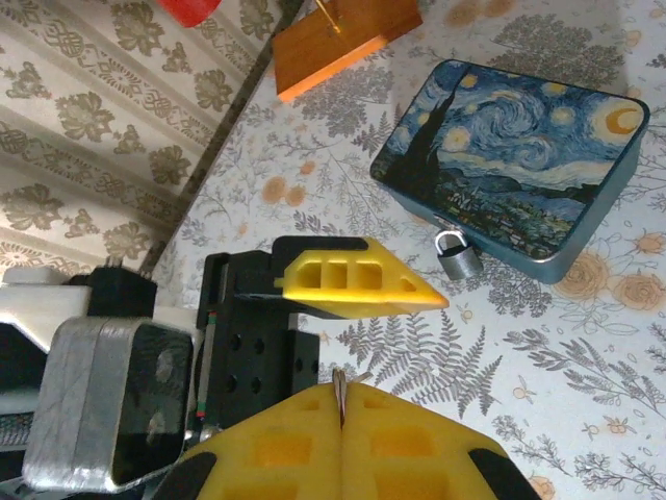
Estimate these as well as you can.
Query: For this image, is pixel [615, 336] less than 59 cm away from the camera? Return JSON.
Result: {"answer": true}
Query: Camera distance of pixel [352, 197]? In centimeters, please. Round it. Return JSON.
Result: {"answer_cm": 46}
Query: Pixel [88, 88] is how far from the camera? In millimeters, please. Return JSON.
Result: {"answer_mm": 539}
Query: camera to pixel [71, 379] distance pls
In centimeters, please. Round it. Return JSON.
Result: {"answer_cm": 10}
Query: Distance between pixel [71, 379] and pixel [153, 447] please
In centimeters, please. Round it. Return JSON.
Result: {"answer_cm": 3}
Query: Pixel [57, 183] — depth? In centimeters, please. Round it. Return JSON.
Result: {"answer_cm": 55}
